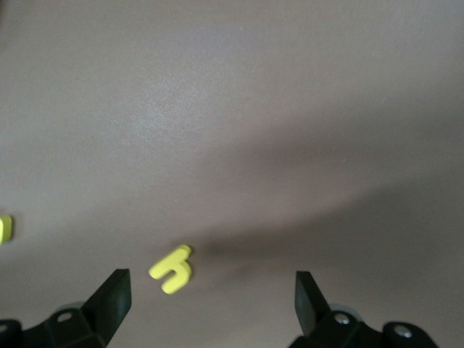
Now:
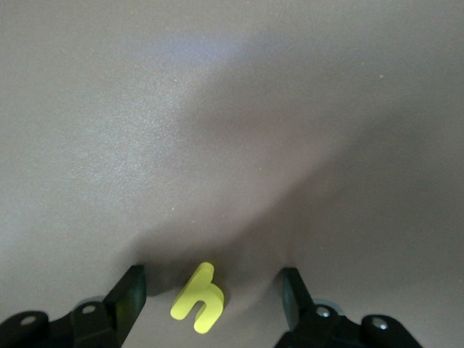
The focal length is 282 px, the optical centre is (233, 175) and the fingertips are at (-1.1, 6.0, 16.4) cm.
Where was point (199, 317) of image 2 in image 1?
[169, 282]
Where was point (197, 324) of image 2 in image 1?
[166, 286]
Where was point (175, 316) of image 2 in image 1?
[152, 275]
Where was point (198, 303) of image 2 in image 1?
[171, 271]
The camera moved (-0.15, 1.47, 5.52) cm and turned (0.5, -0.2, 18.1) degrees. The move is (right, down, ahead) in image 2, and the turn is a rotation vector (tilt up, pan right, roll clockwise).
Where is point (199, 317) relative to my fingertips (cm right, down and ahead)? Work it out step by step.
Same point in image 1: (169, 282)
Lens distortion: small
With the camera's turn undone = (169, 282) rotated by (-0.5, 0.2, -18.1) degrees = (207, 299)
Shift in y = 299 - 317 = -18 px
Pixels from centre = 299 - 175 = 124 px
Depth = (focal length × move down - pixels from centre × move ahead) / shift = (282 × 1.47 - 124 × 5.52) / (-18) = (414.54 - 684.48) / (-18) = -269.94 / (-18) = 15.0 cm
Right of the camera = (x - centre x) × depth / focal length = (199 - 233) × 15.0 / 282 = -1.8 cm
Down from the camera = (y - centre y) × depth / focal length = (317 - 175) × 15.0 / 282 = 7.6 cm
Offset = (right, down, depth) - fingertips = (-1.8, 7.6, 15.0) - (-1.1, 6.0, 16.4) = (-0.7, 1.6, -1.4) cm
Between the fingers? maybe
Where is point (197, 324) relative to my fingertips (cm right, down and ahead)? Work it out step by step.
Same point in image 1: (166, 286)
Lens distortion: small
With the camera's turn undone = (166, 286) rotated by (-0.5, 0.2, -18.1) degrees = (205, 304)
Shift in y = 304 - 324 = -20 px
Pixels from centre = 304 - 175 = 129 px
Depth = (focal length × move down - pixels from centre × move ahead) / shift = (282 × 1.47 - 129 × 5.52) / (-20) = (414.54 - 712.08) / (-20) = -297.54 / (-20) = 14.9 cm
Right of the camera = (x - centre x) × depth / focal length = (197 - 233) × 14.9 / 282 = -1.9 cm
Down from the camera = (y - centre y) × depth / focal length = (324 - 175) × 14.9 / 282 = 7.9 cm
Offset = (right, down, depth) - fingertips = (-1.9, 7.9, 14.9) - (-1.1, 6.0, 16.4) = (-0.8, 1.9, -1.5) cm
Between the fingers? maybe
